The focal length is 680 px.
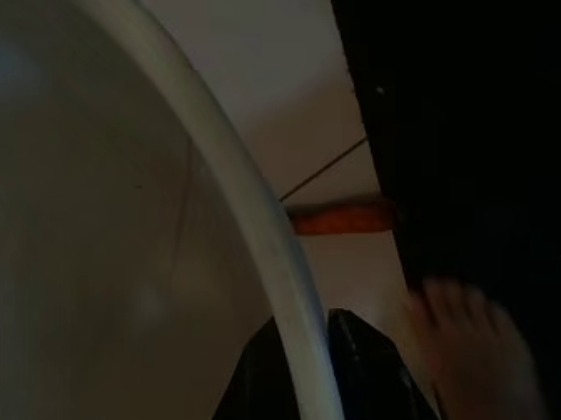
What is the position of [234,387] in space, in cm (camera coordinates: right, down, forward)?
(-0.5, 2.1, 7.9)

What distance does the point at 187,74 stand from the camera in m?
0.073

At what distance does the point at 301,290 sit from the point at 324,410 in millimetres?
13

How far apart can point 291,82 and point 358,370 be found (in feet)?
1.667

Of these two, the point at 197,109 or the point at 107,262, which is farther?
the point at 107,262

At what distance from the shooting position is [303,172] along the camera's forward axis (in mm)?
588

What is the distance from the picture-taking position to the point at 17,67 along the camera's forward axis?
114 millimetres

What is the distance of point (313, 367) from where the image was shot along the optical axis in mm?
70

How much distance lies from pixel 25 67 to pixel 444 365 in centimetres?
49.9

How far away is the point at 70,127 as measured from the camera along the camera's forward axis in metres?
0.121

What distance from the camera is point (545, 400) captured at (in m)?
0.605

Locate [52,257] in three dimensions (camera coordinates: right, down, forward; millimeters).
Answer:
(-47, 10, 139)

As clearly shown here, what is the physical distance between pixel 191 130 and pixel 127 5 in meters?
0.016

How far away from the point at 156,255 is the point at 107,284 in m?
0.016

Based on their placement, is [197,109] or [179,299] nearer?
[197,109]

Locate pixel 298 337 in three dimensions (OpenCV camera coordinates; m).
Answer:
(0.002, 0.013, 0.071)

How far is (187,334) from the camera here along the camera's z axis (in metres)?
0.124

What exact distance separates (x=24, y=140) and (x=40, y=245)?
0.92 inches

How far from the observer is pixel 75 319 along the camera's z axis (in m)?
0.140

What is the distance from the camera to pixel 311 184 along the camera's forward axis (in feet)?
1.927

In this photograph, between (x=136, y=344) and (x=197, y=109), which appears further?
(x=136, y=344)
